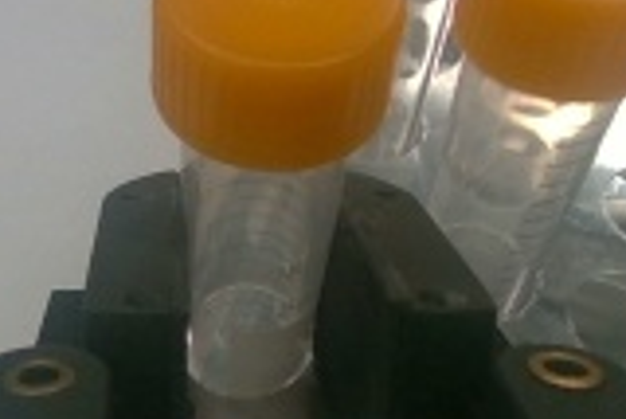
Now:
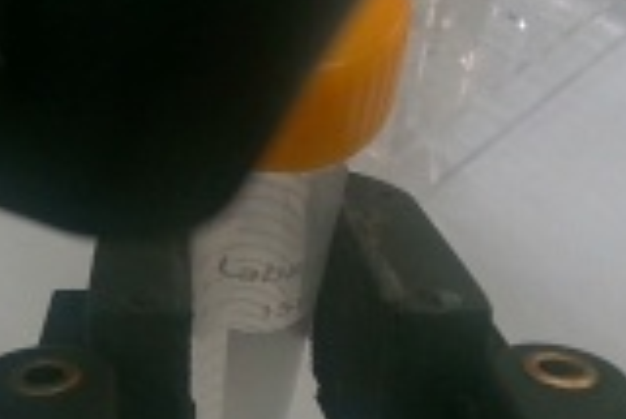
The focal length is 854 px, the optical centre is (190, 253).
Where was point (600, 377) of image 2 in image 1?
on the gripper
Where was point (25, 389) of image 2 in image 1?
on the gripper
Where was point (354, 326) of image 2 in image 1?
on the gripper
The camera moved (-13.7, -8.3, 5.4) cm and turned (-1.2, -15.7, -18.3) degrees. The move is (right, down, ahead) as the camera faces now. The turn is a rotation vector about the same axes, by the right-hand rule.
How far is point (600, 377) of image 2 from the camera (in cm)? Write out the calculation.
Match in image 1: it moves with the camera, so can't triangulate
Depth ≈ 7.2 cm
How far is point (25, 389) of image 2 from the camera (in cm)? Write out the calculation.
Match in image 1: it moves with the camera, so can't triangulate
Depth ≈ 7.1 cm
